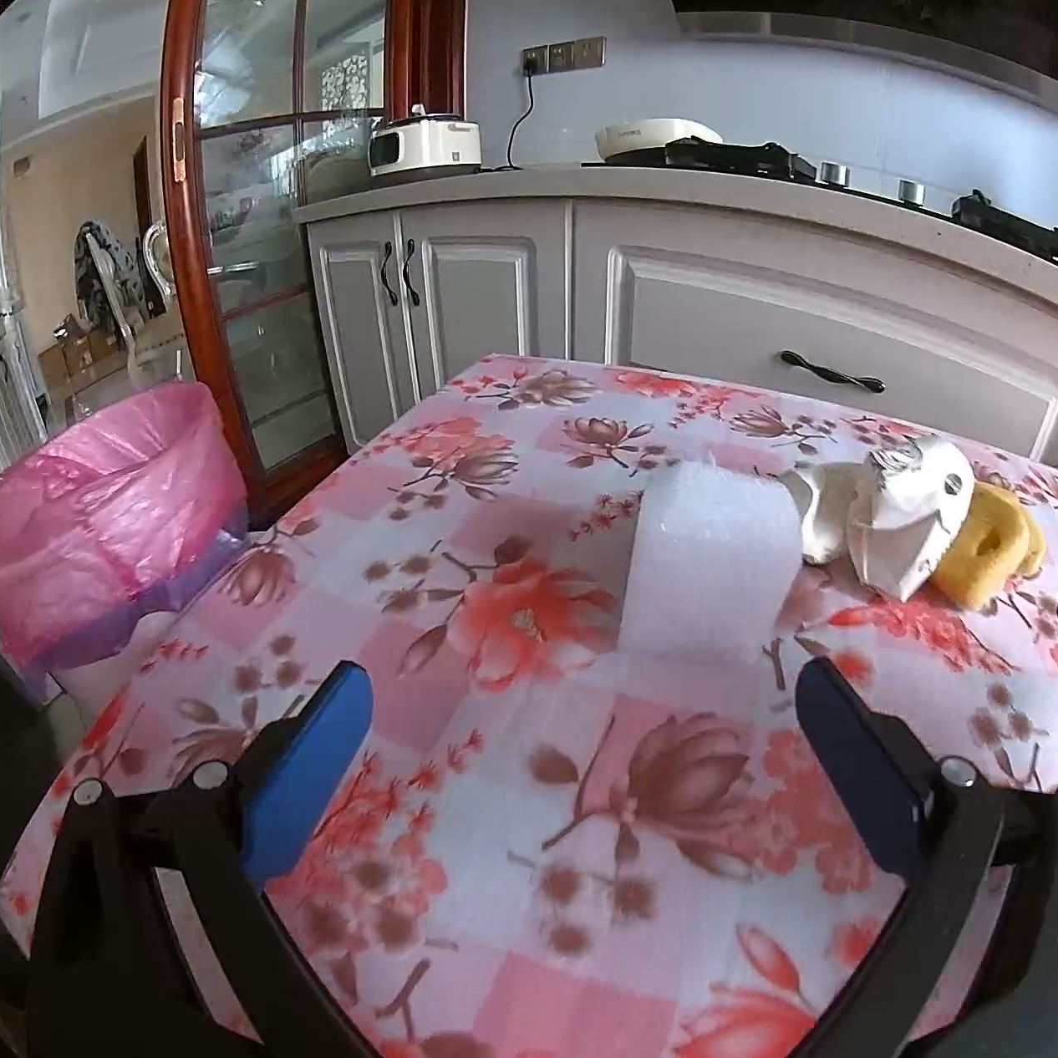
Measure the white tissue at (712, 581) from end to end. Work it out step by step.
Physical size ≈ 7.8 cm
Endpoints: (700, 656), (731, 471)
Size in pixels = √((731 − 700)² + (656 − 471)²) = 188 px
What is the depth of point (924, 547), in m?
0.209
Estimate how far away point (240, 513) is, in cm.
29.2
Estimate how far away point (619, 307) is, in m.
0.649
